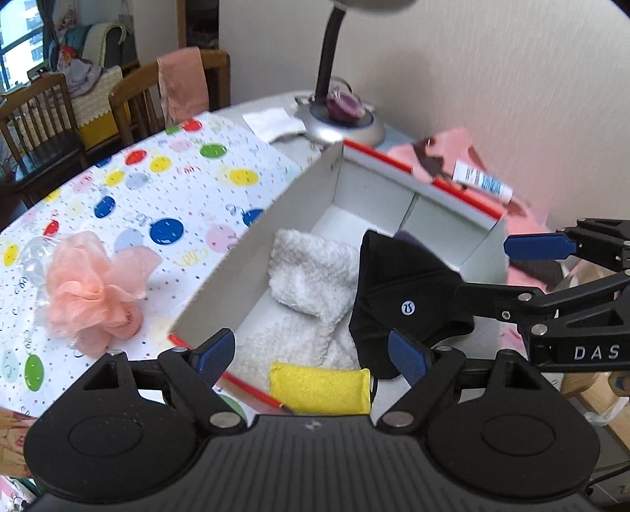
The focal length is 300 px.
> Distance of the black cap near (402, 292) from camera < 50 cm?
Yes.
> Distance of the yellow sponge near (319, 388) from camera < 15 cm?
No.
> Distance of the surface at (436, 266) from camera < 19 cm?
No.
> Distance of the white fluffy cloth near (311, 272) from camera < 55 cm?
Yes.
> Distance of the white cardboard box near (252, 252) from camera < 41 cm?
Yes.
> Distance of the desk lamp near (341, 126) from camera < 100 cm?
Yes.
